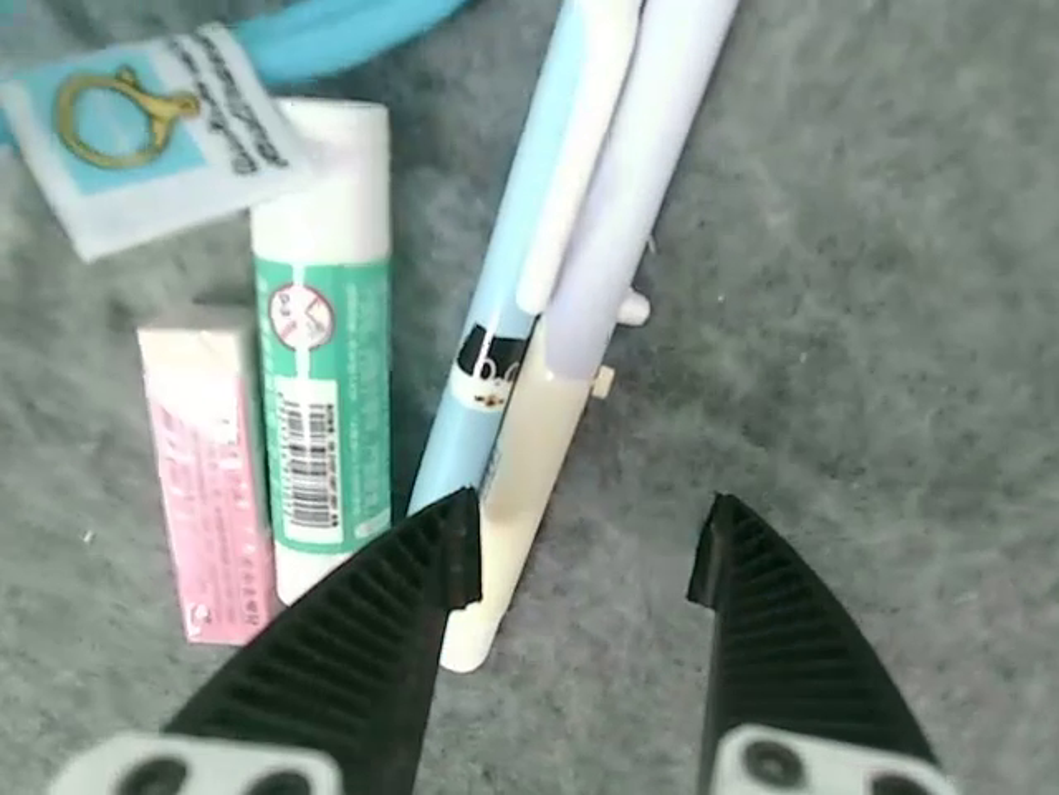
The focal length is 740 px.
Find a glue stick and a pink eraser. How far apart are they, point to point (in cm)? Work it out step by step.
Glue stick: at (318, 239), depth ≈ 10.8 cm
Pink eraser: at (201, 355), depth ≈ 11.5 cm
Difference in the image plane ≈ 2.6 cm
Depth difference = 11.5 − 10.8 = 0.7 cm
Straight-line distance = √(difference in the image plane² + depth difference²) = √(2.6² + 0.7²) = 2.7 cm
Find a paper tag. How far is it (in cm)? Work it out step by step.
Position in the image: (149, 139)
Opposite edges: (35, 173), (266, 94)
Size in the image = √((266 − 35)² + (173 − 94)²) = 244 px
Real size ≈ 3.1 cm
Depth = focal length × real size / size in the image = 740 × 3.1 / 244 = 9.4 cm
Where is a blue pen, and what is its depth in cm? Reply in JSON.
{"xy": [593, 37], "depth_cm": 10.6}
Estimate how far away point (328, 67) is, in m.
0.109
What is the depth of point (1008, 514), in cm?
13.9
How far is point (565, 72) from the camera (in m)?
0.109
